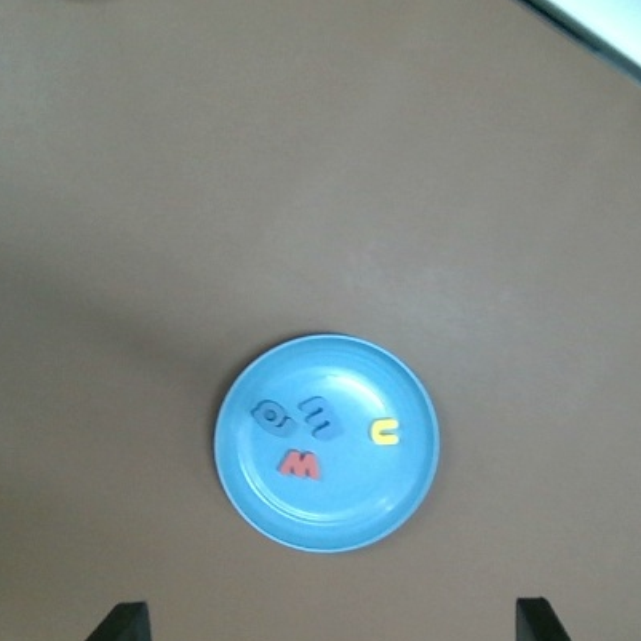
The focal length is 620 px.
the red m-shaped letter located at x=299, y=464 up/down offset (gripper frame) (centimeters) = 6.0 down
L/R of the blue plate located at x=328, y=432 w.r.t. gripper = left
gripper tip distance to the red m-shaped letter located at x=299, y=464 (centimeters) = 40.4
